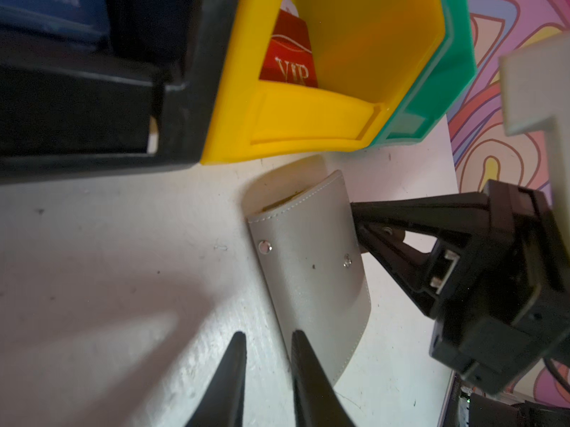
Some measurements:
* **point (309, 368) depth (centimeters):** 7.4
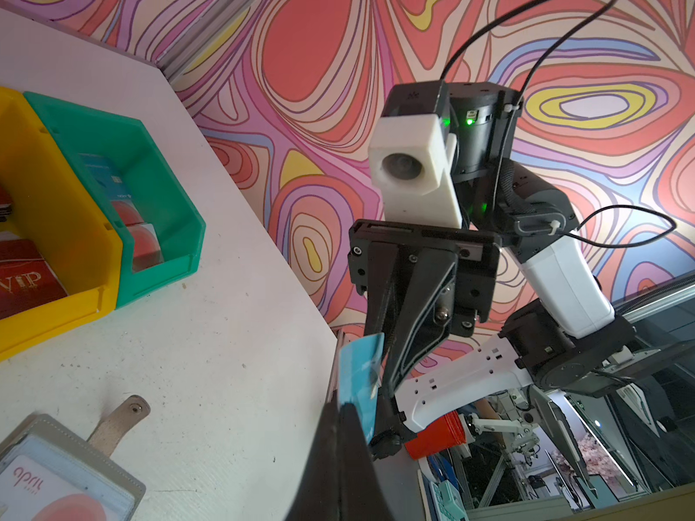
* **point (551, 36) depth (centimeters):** 58.0
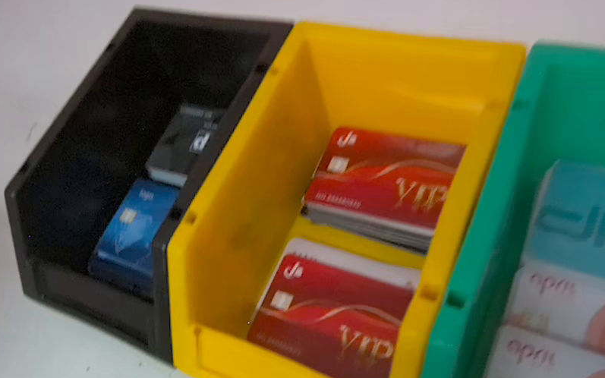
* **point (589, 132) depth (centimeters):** 24.8
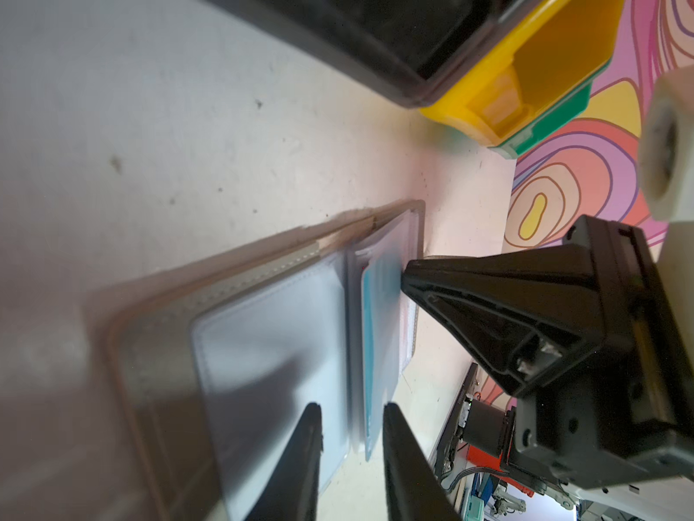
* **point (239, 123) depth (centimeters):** 6.8
